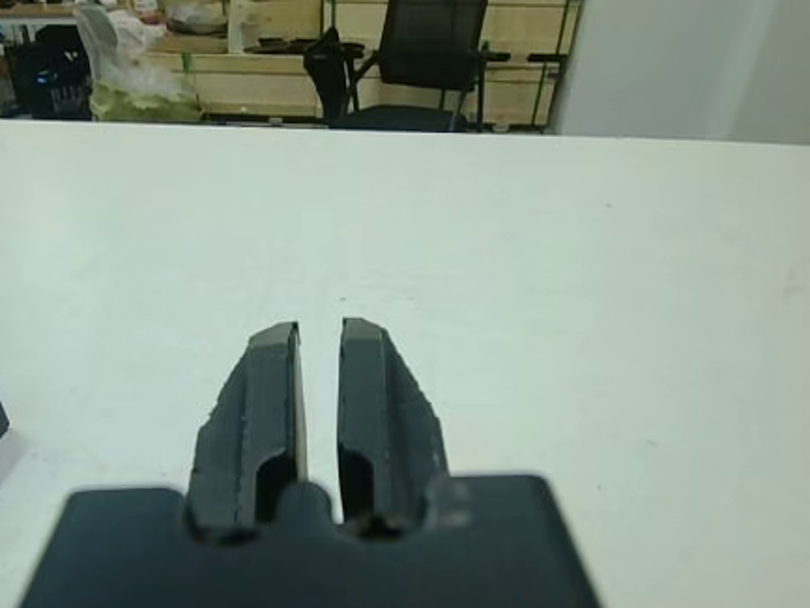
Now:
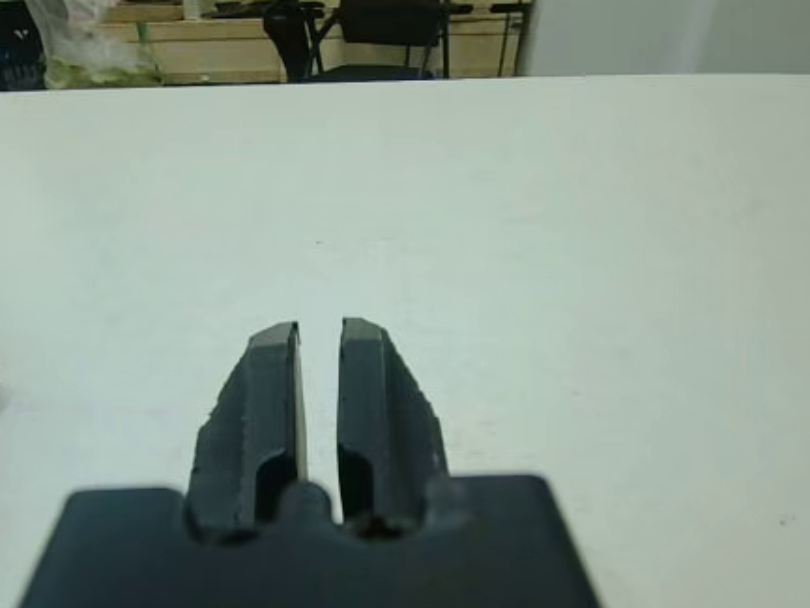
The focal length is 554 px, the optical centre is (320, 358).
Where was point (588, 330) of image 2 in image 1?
[617, 416]
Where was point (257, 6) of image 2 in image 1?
[299, 44]
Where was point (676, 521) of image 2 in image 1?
out of view
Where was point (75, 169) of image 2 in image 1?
[111, 204]
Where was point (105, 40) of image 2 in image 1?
[151, 68]
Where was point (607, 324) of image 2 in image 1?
[637, 412]
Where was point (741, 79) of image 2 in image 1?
[780, 150]
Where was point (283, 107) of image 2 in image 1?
[320, 149]
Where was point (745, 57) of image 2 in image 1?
[782, 118]
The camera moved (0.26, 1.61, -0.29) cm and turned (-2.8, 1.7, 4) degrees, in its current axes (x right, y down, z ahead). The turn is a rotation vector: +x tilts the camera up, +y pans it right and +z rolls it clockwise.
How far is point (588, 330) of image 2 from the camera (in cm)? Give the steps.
In image 1: (617, 416)
Lens distortion: small
Without the rotation = (617, 416) rotated by (2.8, -1.7, -4) degrees = (598, 368)
Parallax in y = 368 - 330 = 38 px
Pixels from centre = 368 - 358 = 10 px
Depth = (focal length * move down - pixels from centre * move ahead) / parallax = (554 * 1.61 - 10 * (-0.29)) / 38 = (891.94 - (-2.9)) / 38 = 894.84 / 38 = 23.5 cm
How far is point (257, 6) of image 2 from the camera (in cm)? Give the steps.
In image 1: (299, 44)
Lens distortion: small
Without the rotation = (299, 44) rotated by (2.8, -1.7, -4) degrees = (258, 9)
Parallax in y = 9 - 6 = 3 px, too small to triangulate
Estimated depth: about 278.4 cm
